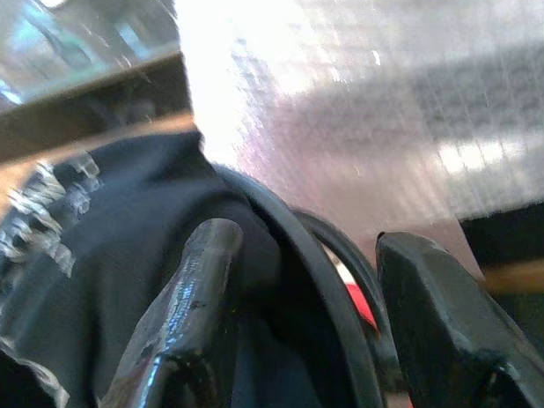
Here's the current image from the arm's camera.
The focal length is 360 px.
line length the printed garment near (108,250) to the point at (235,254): 62 millimeters
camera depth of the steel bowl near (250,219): Steel bowl not found
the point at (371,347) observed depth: 130 millimeters
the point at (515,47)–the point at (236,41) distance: 116 millimeters
